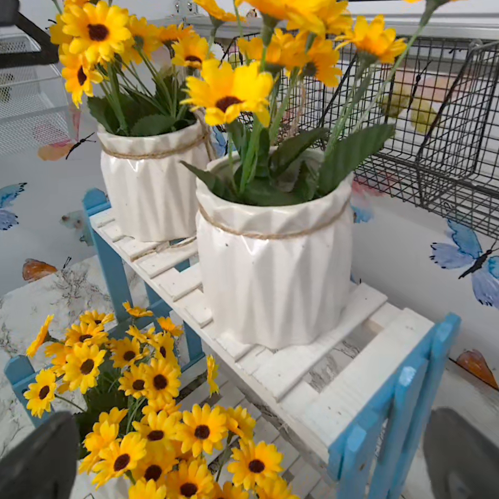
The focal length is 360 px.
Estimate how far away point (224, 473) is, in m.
0.319
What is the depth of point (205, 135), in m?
0.283
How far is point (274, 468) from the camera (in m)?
0.247
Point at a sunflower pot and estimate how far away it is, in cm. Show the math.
Pixel: (151, 188)
Edge pixels: (153, 136), (158, 241)
Apparent size = √((158 − 153)² + (241 − 136)²) = 105 px
True size ≈ 7.8 cm
Distance from the camera = focal length × true size ÷ apparent size = 360 × 7.8 ÷ 105 = 26.7 cm
